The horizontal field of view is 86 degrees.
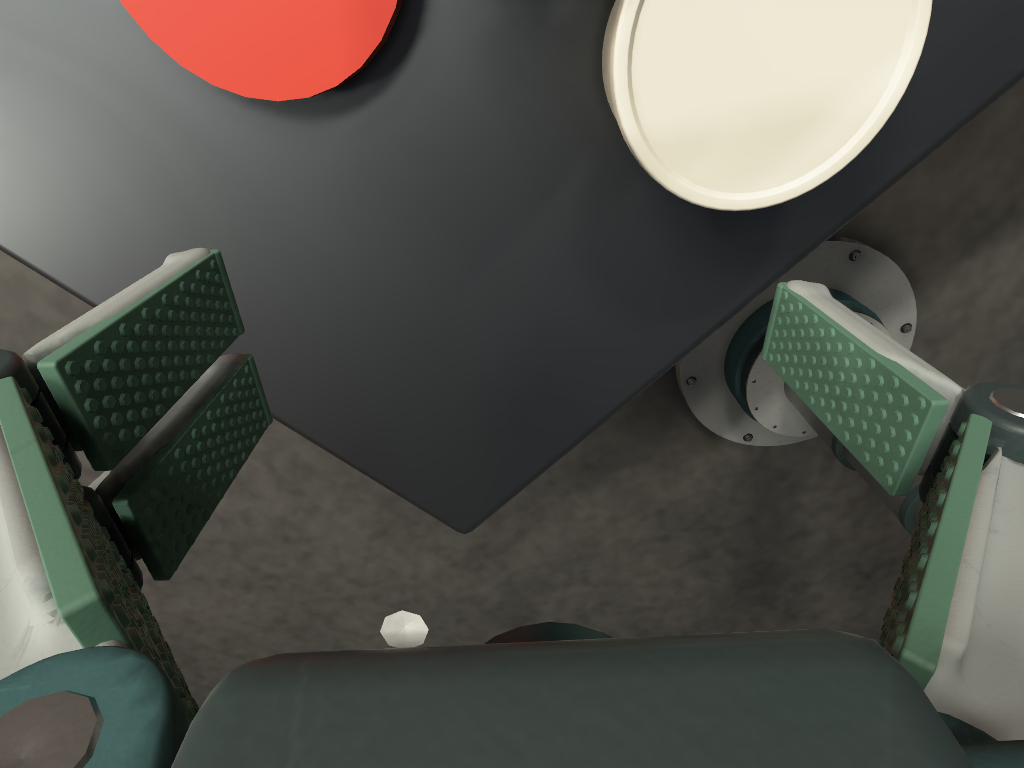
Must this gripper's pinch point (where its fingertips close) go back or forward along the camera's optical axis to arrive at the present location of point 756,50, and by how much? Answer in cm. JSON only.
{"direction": "forward", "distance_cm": 2.7}

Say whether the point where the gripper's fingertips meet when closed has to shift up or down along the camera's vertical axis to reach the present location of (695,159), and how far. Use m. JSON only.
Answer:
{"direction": "up", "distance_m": 0.073}

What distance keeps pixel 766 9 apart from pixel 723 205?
0.068 meters

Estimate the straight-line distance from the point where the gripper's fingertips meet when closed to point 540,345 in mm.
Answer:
171

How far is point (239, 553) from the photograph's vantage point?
169.7cm

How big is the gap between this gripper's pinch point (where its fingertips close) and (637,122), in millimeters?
105

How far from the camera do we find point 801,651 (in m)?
0.024

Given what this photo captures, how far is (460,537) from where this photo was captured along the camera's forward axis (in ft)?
5.544

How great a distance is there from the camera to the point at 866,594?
1.890 meters

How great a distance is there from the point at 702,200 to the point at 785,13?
67 millimetres

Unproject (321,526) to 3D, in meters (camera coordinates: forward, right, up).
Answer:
(1.648, -0.570, -0.426)

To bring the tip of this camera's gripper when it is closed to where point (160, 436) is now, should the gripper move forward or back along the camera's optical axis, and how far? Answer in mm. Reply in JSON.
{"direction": "back", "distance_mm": 38}

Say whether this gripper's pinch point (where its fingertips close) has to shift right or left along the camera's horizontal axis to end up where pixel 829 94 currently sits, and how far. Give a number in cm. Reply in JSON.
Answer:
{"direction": "right", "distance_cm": 12.2}

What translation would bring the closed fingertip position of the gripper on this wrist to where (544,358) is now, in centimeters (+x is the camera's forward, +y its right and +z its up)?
(17.5, 2.1, -0.1)

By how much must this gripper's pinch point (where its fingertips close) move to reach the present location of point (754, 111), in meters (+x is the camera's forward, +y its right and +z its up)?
(0.038, 0.094, 0.089)

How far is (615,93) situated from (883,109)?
104 millimetres

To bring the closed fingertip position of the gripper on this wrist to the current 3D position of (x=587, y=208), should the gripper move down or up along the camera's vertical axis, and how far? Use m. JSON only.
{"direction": "up", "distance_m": 0.079}

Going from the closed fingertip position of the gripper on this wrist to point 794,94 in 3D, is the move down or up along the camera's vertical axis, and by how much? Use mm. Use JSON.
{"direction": "up", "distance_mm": 94}

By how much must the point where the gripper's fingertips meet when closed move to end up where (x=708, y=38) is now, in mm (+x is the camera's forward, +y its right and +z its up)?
(25, 72, 109)

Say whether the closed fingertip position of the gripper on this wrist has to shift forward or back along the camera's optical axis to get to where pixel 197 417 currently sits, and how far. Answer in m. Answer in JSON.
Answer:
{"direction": "back", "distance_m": 0.029}
